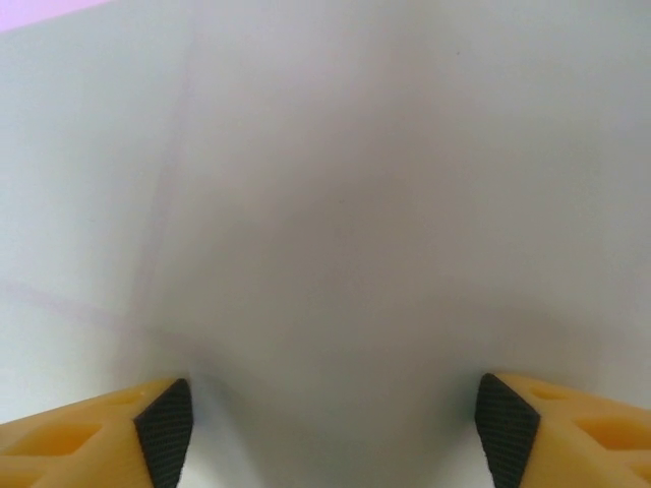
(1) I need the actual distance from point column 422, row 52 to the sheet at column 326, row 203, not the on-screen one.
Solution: Roughly 3.5 cm.
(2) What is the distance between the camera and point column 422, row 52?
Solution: Roughly 7.7 cm.
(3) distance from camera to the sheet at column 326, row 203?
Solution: Roughly 8.4 cm.
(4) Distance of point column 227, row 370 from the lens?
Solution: Roughly 9.2 cm.
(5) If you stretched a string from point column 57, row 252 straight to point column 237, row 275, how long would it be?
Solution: Roughly 4.0 cm.
